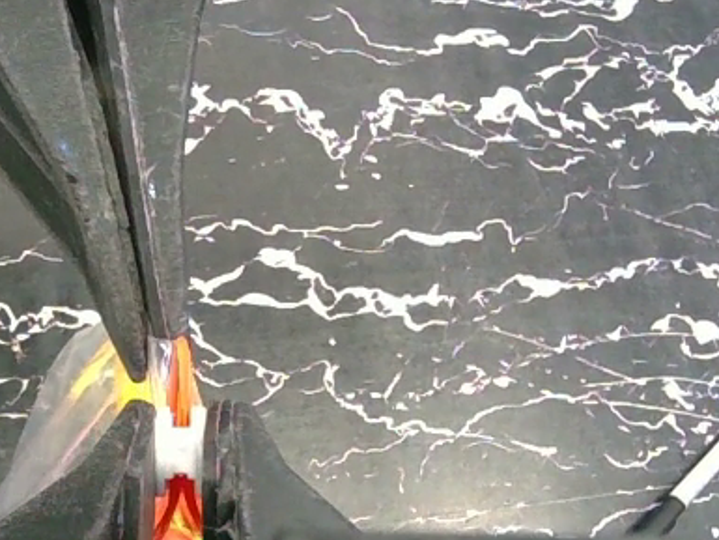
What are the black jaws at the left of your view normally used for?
Gripping and holding objects.

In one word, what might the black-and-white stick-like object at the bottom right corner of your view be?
Pen

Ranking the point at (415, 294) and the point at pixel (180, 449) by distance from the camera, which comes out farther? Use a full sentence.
In terms of distance to the camera, between the point at (415, 294) and the point at pixel (180, 449) the larger belongs to the point at (415, 294).

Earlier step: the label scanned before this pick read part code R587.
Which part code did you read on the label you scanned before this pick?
The part code on the label was R587.

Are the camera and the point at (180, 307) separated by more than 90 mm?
Yes.

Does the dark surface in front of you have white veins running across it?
Yes, it does.

